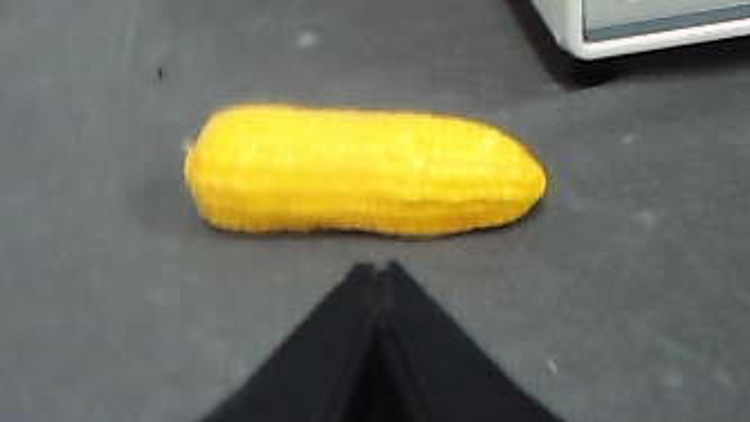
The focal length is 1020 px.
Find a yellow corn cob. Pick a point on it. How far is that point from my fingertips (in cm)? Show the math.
Where the fingertips would meet: pixel (384, 336), depth ≈ 12.3 cm
Yellow corn cob: pixel (266, 167), depth ≈ 37.3 cm
Forward = object depth - fingertip depth = 37.3 - 12.3 = 25.0 cm
Right of the fingertips ≈ -4.1 cm
Down from the fingertips ≈ -0.2 cm
Straight-line distance = sqrt(forward^2 + right^2 + down^2) = sqrt(25.0^2 + (-4.1)^2 + (-0.2)^2) = 25.3 cm
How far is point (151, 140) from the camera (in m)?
0.464
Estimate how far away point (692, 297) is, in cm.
33.9
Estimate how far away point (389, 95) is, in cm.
47.7
